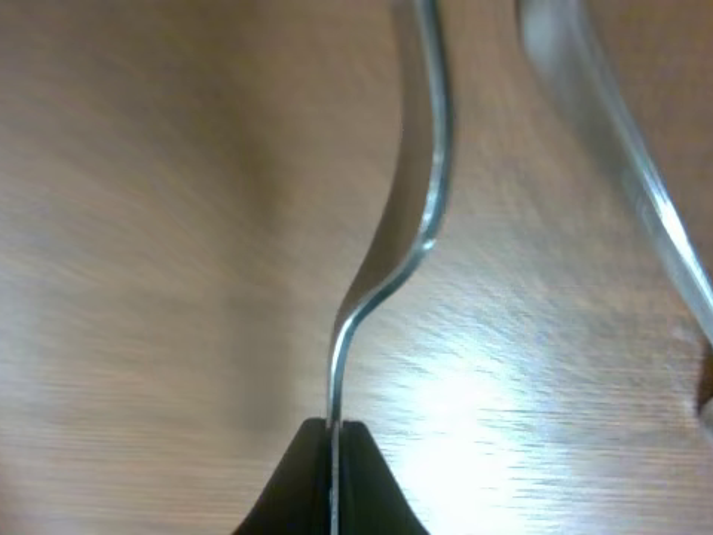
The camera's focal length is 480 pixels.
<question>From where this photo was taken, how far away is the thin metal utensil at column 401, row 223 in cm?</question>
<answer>12.6 centimetres.</answer>
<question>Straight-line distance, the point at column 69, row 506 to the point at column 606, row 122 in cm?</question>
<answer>20.4 centimetres.</answer>
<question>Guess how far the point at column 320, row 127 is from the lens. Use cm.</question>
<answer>11.5 centimetres.</answer>
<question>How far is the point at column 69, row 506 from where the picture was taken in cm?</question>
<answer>16.2 centimetres.</answer>
